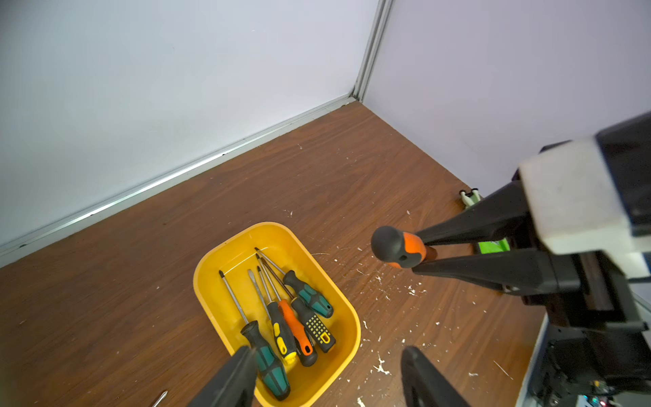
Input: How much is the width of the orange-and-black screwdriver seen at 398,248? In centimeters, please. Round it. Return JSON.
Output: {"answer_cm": 2}
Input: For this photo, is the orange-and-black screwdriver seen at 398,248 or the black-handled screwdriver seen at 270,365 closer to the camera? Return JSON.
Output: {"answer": "orange-and-black screwdriver"}
